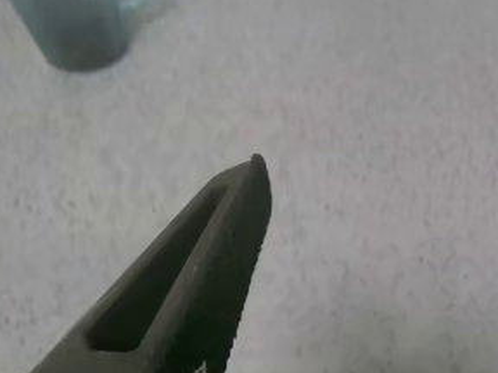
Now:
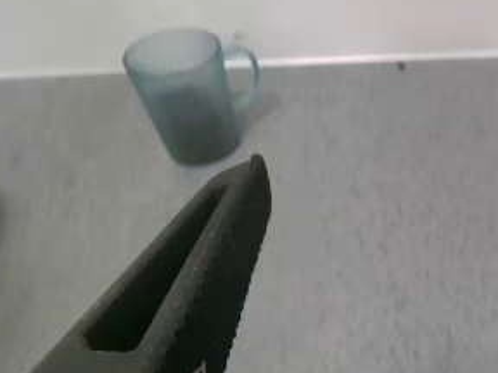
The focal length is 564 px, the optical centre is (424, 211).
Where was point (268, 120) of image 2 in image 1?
[161, 23]
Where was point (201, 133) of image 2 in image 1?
[82, 36]
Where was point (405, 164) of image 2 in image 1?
[312, 86]
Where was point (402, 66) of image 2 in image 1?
out of view
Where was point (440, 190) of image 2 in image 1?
[346, 117]
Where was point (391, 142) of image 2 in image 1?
[298, 60]
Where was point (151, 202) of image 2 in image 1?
[23, 111]
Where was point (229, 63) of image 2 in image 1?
out of view
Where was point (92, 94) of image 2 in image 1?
out of view
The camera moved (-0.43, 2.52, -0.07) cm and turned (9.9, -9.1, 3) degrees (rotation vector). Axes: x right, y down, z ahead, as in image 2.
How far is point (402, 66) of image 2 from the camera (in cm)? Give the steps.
Same point in image 1: out of view, so can't triangulate
Depth ≈ 70.1 cm
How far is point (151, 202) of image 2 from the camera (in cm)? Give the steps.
Same point in image 1: (23, 111)
Lens distortion: too large to triangulate
Depth ≈ 52.5 cm
